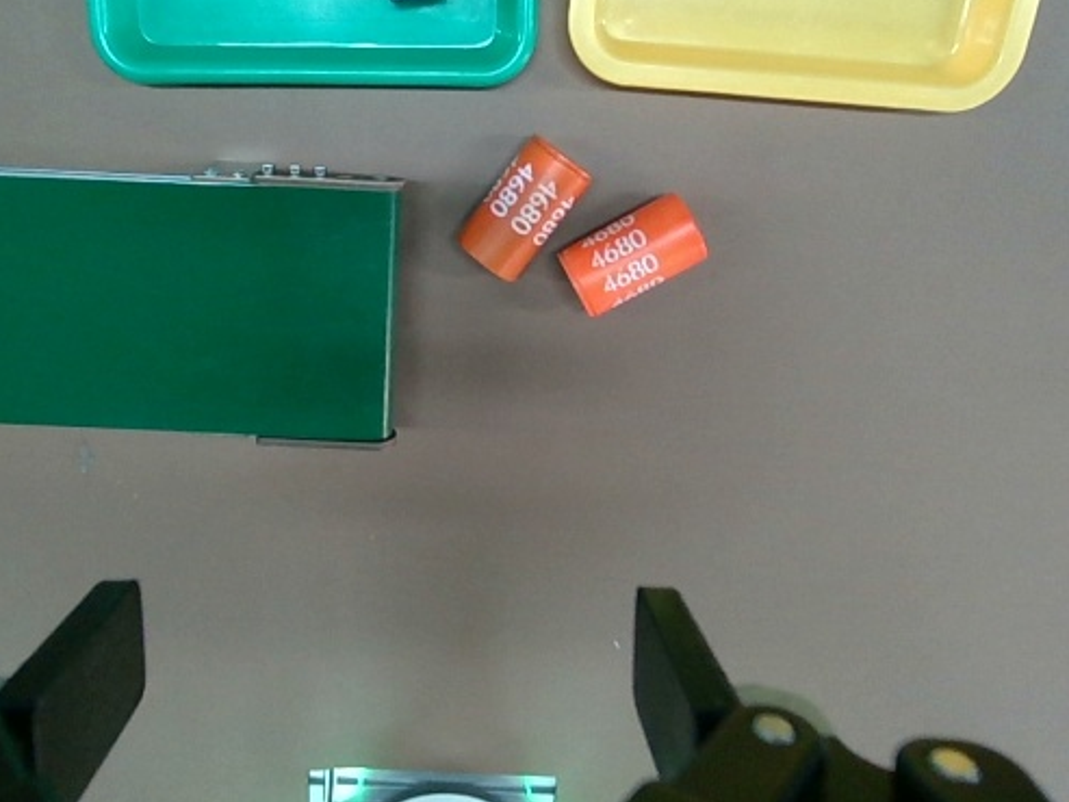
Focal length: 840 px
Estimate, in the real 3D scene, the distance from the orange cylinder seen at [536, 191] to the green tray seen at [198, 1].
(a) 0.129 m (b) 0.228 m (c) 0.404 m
b
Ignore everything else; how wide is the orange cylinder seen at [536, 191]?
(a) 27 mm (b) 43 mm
b
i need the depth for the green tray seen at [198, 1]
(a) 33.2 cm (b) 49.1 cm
b
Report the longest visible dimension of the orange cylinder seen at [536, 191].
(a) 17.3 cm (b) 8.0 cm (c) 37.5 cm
b
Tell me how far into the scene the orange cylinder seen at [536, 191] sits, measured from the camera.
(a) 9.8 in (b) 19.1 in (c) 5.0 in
b
